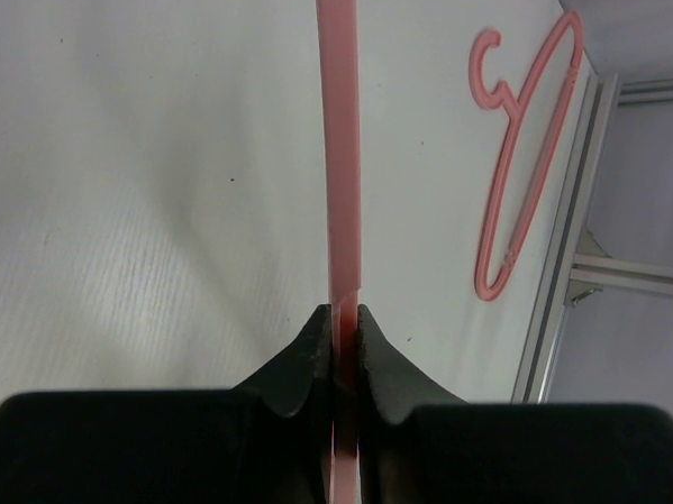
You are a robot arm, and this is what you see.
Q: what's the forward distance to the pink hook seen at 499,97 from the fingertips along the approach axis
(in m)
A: roughly 0.367 m
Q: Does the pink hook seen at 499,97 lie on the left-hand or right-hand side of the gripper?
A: right
